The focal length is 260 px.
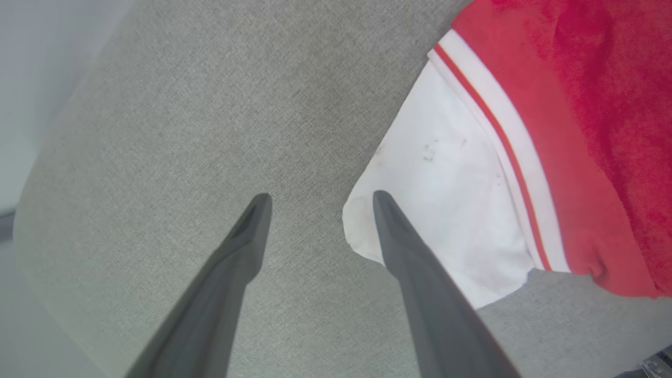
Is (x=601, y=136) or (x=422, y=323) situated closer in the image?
(x=422, y=323)

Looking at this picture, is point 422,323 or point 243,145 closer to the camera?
point 422,323

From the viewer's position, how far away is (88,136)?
0.681 ft

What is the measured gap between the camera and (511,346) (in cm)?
18.7

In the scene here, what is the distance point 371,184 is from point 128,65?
0.207m

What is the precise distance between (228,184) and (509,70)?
0.197 meters

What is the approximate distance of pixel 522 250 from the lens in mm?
166

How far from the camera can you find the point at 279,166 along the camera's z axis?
17.9cm

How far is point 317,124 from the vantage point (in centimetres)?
17.0

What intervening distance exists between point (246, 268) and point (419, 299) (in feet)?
0.169

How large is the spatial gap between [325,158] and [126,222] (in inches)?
7.13

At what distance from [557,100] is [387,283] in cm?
15.9

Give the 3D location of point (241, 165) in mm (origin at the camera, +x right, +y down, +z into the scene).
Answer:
(-67, -11, 183)

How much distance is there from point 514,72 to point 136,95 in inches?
10.37

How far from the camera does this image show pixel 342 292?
18.9 centimetres

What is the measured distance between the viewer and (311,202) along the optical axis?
0.589ft

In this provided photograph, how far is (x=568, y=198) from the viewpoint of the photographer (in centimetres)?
15.3

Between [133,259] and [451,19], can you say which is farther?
[133,259]

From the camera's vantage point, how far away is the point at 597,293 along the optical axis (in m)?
0.172

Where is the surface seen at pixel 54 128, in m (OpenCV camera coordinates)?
(-0.251, -0.047, 0.216)

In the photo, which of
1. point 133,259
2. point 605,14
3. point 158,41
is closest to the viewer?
point 605,14

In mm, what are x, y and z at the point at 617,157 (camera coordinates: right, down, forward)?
(172, -14, 145)

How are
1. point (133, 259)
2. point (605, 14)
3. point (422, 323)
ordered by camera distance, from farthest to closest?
point (133, 259) > point (605, 14) > point (422, 323)
